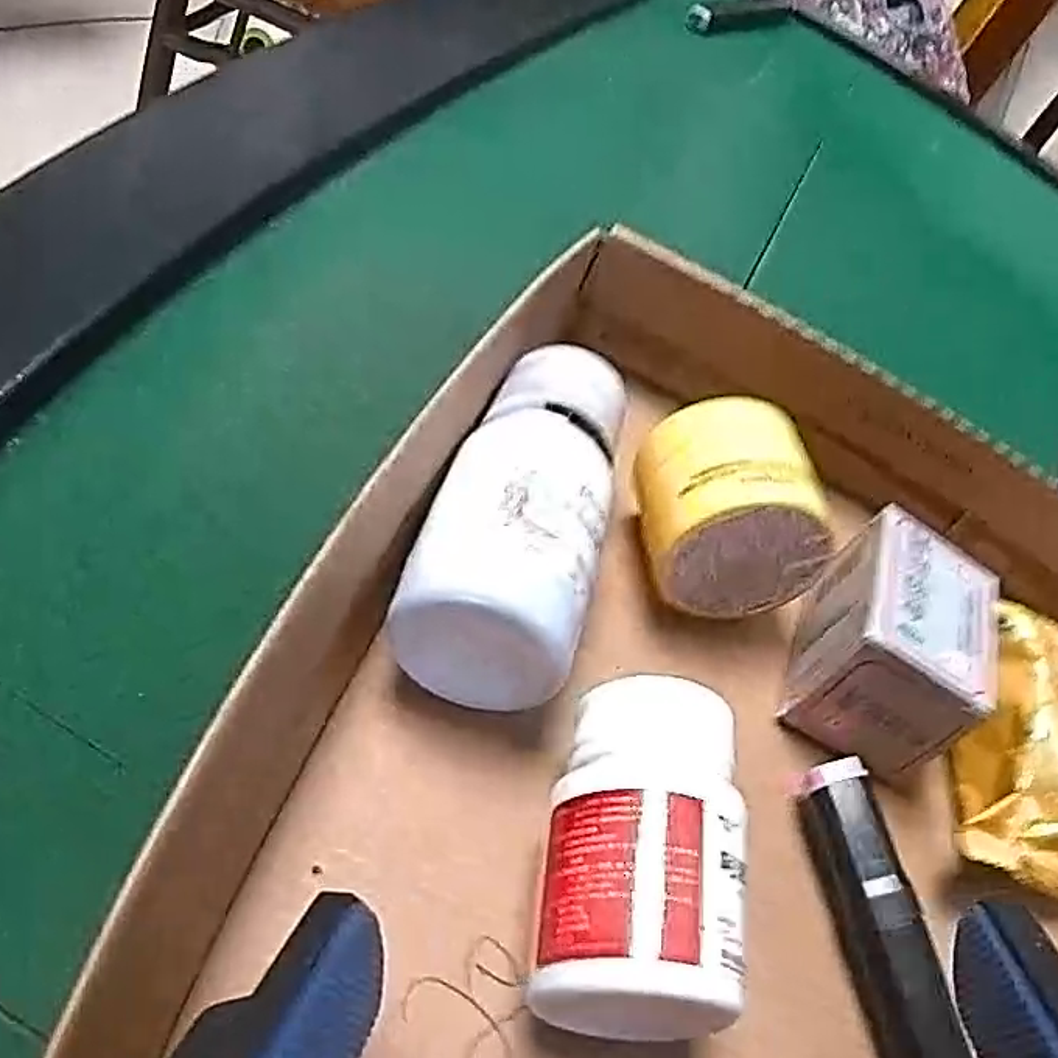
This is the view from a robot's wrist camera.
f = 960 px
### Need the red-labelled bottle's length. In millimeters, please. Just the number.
60

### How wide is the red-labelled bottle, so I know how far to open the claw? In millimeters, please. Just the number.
31

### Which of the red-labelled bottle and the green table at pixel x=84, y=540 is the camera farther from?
green table

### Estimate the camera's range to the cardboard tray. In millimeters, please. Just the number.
156

